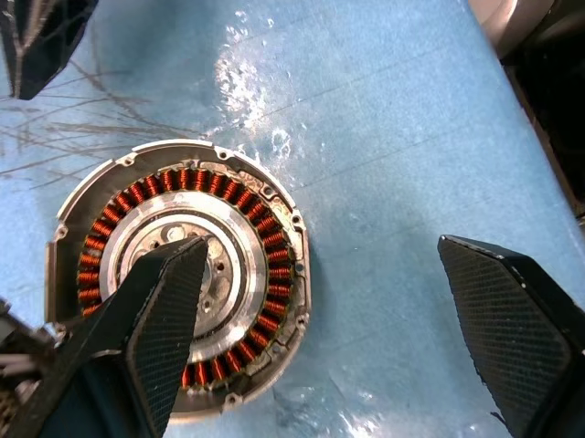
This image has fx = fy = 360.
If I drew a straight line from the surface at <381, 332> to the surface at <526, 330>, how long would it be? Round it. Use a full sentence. The vector from the surface at <381, 332> to the surface at <526, 330> has a length of 3 in.
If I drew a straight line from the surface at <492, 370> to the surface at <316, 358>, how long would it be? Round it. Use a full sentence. The vector from the surface at <492, 370> to the surface at <316, 358> has a length of 3 in.
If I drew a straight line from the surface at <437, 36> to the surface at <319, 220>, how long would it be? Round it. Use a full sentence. The vector from the surface at <437, 36> to the surface at <319, 220> has a length of 4 in.
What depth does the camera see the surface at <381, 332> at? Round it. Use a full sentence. The distance between the lens and the surface at <381, 332> is 6 in.
